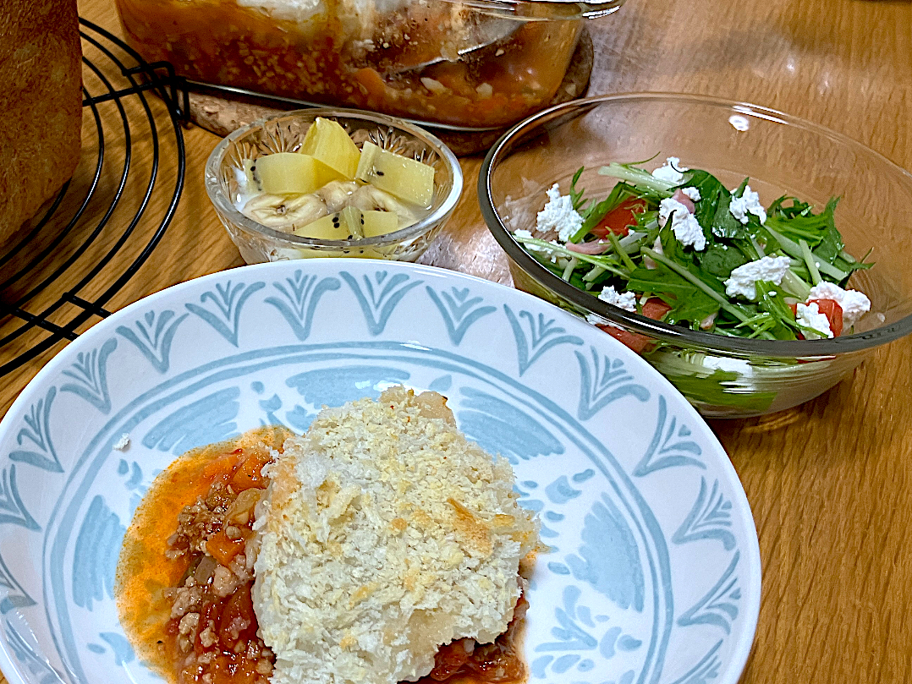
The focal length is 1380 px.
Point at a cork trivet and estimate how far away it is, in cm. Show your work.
Position in the image: (455, 139)
Edges: (195, 119), (585, 91)
Size in pixels = sqrt((585 - 195)^2 + (119 - 91)^2) = 391 px
Actual size ≈ 16.5 cm
Distance = focal length * actual size / size in pixels = 1380 * 16.5 / 391 = 58.2 cm
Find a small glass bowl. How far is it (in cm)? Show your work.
Position in the image: (290, 142)
Edges: (206, 184), (463, 187)
Size in pixels = sqrt((463 - 206)^2 + (187 - 184)^2) = 257 px
Actual size ≈ 9.4 cm
Distance = focal length * actual size / size in pixels = 1380 * 9.4 / 257 = 50.5 cm
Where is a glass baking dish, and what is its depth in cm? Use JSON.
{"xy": [359, 12], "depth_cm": 54.2}
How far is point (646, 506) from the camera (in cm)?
41.5
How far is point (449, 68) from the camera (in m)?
0.547
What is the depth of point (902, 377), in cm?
47.8
